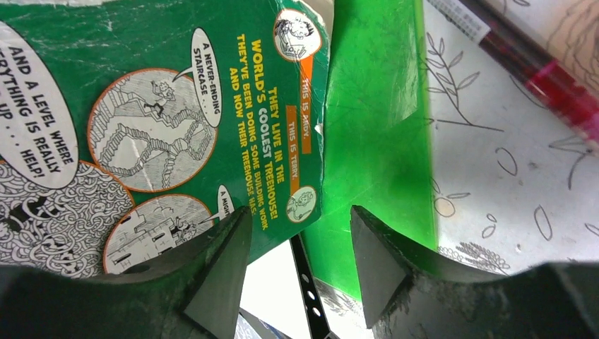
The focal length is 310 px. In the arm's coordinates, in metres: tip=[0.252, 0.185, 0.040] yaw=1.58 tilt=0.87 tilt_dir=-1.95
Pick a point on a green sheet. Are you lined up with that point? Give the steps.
Green sheet: at (377, 152)
Going straight down, the gripper lands at: (348, 182)
Offset right in the picture ≈ 0.015 m
Offset up in the picture ≈ 0.025 m
Picture right, in the arm's axes = (cos(yaw), sin(yaw)) = (cos(1.58), sin(1.58)) = (-0.009, 1.000)
Picture up, in the arm's axes = (-sin(yaw), cos(yaw)) = (-1.000, -0.009)
Move = offset right × picture right + offset up × picture up = 0.015 × (-0.009, 1.000) + 0.025 × (-1.000, -0.009) = (-0.025, 0.015) m
New position = tip + move = (0.252, 0.185) + (-0.025, 0.015) = (0.227, 0.200) m
Distance to move = √((-0.025)² + 0.015²) = 0.029 m
Lined up (within 0.02 m)? 0.029 ≥ 0.02, so no
